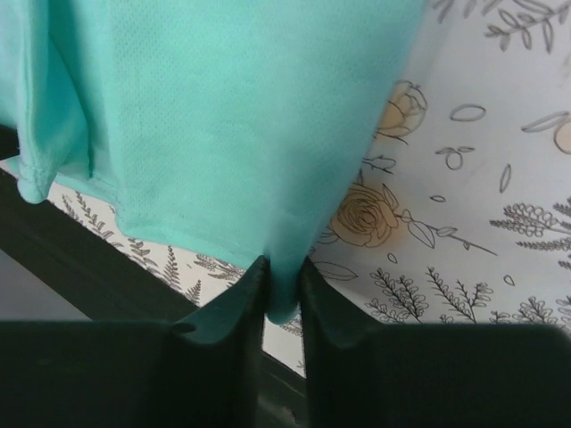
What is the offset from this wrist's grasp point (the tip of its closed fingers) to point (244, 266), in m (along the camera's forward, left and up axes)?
(0.011, 0.017, -0.003)

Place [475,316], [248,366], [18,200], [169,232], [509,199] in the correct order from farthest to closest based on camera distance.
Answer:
[18,200] > [169,232] > [475,316] > [509,199] > [248,366]

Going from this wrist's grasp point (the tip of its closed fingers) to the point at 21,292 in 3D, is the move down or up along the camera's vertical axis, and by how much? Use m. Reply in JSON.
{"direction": "down", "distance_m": 0.062}

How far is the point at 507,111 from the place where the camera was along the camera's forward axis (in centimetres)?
9.0

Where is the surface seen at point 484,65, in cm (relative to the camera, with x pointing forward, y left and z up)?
(8.8, -5.0, 3.9)

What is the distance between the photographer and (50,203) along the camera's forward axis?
239mm

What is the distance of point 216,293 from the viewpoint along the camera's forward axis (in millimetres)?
195

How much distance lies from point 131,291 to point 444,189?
21.8cm

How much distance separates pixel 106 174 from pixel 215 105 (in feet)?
0.27

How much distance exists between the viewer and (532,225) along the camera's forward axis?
0.10 meters

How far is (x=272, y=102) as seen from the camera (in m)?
0.11

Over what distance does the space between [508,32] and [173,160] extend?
11.7 cm

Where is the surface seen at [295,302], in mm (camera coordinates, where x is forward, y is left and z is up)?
(139, -4, -34)

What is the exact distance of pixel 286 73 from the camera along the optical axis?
0.10 metres

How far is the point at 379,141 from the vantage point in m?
0.11

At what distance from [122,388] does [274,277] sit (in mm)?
106

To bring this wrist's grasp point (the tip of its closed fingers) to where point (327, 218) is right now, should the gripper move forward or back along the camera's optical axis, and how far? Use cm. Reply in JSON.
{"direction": "back", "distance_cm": 1.9}

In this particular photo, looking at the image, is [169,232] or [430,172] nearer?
[430,172]

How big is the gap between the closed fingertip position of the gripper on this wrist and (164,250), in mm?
84

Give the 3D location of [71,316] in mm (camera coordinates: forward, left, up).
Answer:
(333, 205, -94)

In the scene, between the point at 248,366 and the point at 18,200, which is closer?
the point at 248,366

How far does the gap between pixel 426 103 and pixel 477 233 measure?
0.04 meters

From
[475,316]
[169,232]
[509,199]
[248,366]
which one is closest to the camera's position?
[248,366]

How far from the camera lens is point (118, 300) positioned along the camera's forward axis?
0.866 feet

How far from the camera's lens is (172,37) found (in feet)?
0.38

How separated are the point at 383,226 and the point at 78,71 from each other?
0.454 feet

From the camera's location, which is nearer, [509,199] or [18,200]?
[509,199]
